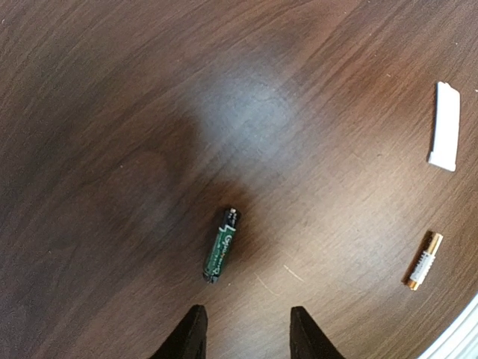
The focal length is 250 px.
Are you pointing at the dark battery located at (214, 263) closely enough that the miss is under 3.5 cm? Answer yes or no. Yes.
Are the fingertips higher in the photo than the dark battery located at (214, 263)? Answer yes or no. No.
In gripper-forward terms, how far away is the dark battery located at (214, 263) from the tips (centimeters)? 4.1 cm.
